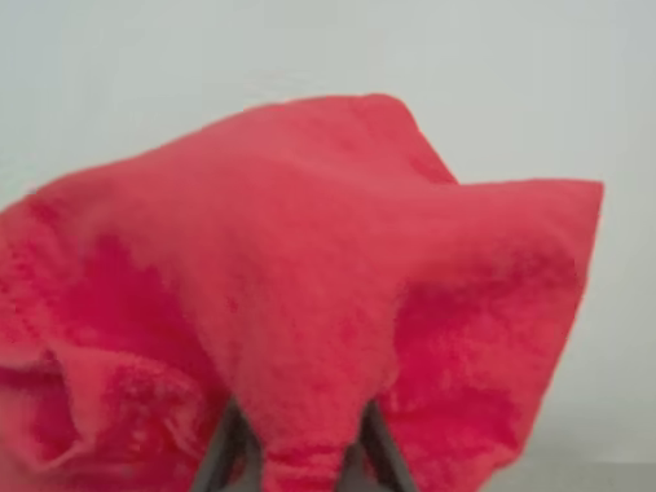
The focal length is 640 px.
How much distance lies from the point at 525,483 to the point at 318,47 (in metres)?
0.313

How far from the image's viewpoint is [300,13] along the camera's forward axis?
40.2 cm

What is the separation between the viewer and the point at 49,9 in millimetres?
366

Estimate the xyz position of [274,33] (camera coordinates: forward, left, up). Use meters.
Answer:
(0.403, 0.033, 0.129)

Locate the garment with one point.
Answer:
[285,253]

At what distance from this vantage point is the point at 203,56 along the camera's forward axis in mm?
400

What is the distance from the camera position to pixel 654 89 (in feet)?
1.614

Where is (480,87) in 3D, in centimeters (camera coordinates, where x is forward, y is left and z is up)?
(45.6, -10.3, 10.7)

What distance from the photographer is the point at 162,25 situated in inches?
15.15

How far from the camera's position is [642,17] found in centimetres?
46.0

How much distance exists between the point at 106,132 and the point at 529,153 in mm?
301

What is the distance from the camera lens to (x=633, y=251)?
1.874 feet

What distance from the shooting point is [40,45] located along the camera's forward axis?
14.72 inches
